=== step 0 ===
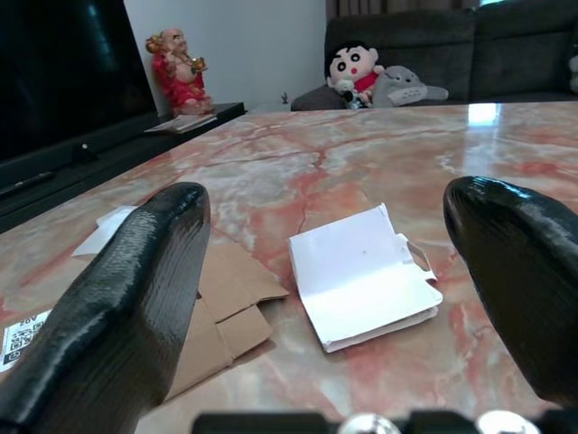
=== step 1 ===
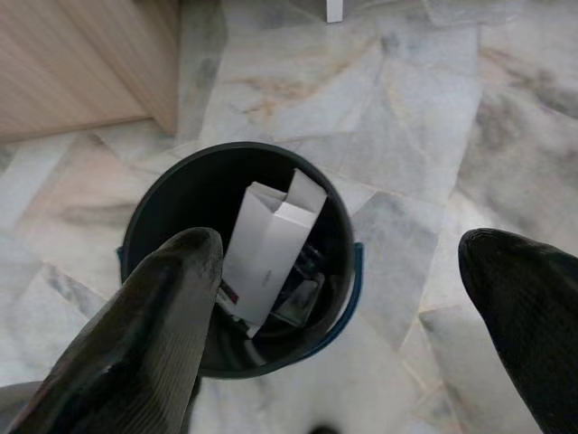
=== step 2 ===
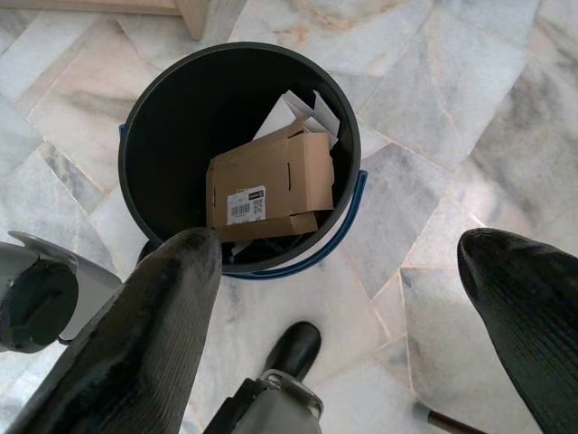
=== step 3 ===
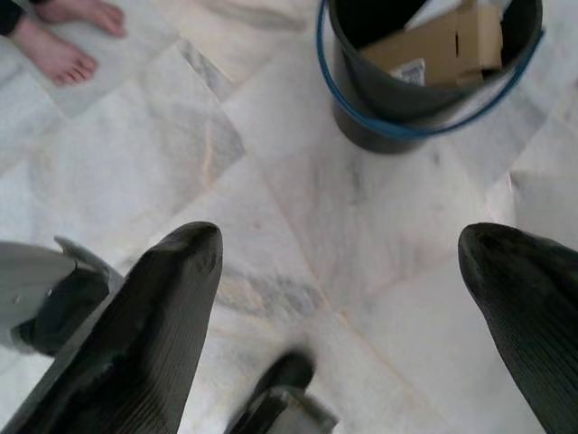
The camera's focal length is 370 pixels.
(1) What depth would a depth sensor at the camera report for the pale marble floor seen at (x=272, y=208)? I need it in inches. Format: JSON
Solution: {"answer_in": 28.7}
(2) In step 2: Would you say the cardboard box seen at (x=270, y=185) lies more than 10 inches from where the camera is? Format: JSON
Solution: {"answer": true}
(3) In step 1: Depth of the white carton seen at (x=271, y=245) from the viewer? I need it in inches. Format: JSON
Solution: {"answer_in": 20.7}
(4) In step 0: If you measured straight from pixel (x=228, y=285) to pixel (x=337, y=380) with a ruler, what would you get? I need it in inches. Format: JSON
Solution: {"answer_in": 5.0}
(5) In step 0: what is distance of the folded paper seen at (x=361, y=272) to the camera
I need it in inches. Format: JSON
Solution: {"answer_in": 10.9}
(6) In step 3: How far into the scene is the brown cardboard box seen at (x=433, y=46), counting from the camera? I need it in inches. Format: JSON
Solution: {"answer_in": 23.0}
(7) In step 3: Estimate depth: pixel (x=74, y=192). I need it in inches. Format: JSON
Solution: {"answer_in": 29.8}
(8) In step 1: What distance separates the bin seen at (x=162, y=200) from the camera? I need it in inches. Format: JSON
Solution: {"answer_in": 18.8}
